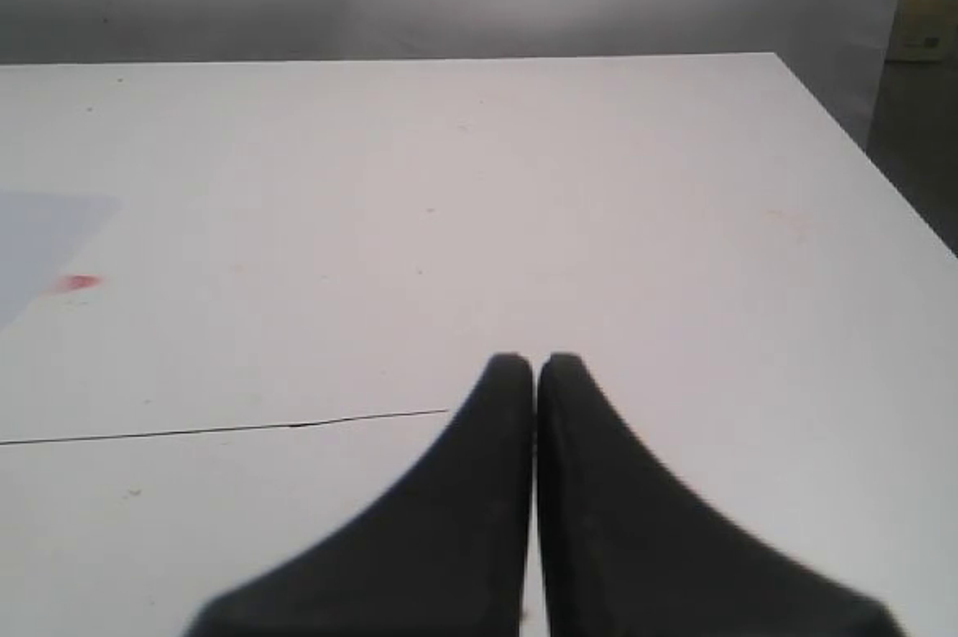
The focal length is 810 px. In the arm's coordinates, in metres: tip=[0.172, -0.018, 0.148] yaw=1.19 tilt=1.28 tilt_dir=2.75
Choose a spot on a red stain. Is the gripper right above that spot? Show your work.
Red stain: at (69, 284)
Going straight down, the gripper lands: below the image
Gap right in the image ≈ -0.225 m
Gap up in the image ≈ 0.243 m
Image right, in the arm's axes = (cos(yaw), sin(yaw)) = (cos(1.19), sin(1.19)) = (0.372, 0.928)
Image up, in the arm's axes = (-sin(yaw), cos(yaw)) = (-0.928, 0.372)
Move = gap right * image right + gap up * image up = -0.225 * (0.372, 0.928) + 0.243 * (-0.928, 0.372) = (-0.309, -0.118) m
Goal = tip + move = (0.172, -0.018) + (-0.309, -0.118) = (-0.137, -0.136) m
Length of the move = sqrt((-0.309)^2 + (-0.118)^2) = 0.331 m
Lined up (within 0.02 m)? 0.331 >= 0.02, so no
